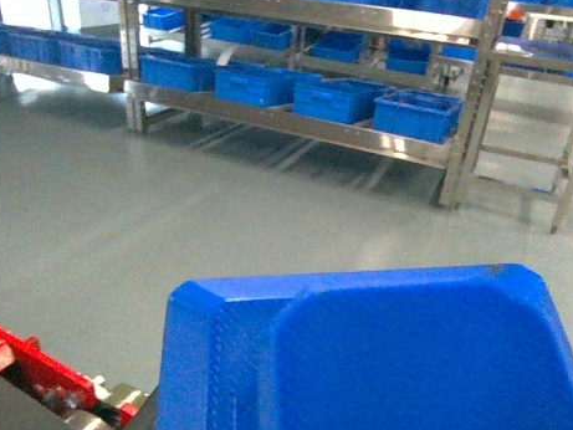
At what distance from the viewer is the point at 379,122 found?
2.472 meters

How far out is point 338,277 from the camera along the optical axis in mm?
65

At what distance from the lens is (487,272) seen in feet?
0.211

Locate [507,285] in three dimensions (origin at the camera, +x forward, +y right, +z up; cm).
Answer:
(6.3, 2.8, -0.9)

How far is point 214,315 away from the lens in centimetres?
7.2

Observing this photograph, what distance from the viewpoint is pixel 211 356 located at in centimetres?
6.9

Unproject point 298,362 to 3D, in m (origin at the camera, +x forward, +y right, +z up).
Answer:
(0.061, 0.002, -0.018)

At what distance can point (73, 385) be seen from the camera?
420 millimetres

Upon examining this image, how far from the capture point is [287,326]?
0.061 m

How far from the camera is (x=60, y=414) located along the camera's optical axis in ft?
1.334

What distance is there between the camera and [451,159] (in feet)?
8.109
